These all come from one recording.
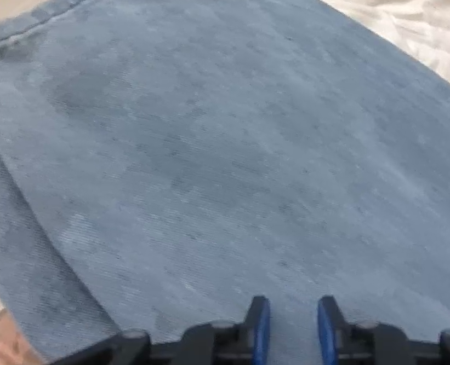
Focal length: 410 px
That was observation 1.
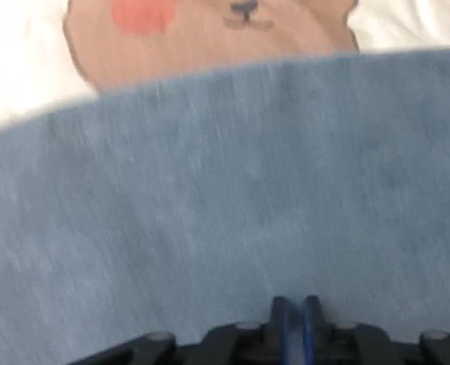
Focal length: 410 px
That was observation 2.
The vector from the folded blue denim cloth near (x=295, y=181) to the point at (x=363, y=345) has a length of 8.9 centimetres.
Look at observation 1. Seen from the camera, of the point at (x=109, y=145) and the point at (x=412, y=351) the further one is the point at (x=109, y=145).
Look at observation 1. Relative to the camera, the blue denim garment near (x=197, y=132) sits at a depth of 19.5 centimetres.
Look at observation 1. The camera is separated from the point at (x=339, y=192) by 19.8 centimetres.
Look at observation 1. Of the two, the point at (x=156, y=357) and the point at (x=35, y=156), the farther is the point at (x=35, y=156).
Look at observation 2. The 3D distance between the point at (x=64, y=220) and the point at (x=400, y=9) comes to 23.8 centimetres.
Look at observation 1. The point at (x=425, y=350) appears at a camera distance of 8.4 centimetres.
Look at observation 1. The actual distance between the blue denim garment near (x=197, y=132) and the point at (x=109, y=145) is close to 4.3 centimetres.
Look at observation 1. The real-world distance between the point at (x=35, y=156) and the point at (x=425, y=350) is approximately 16.1 centimetres.
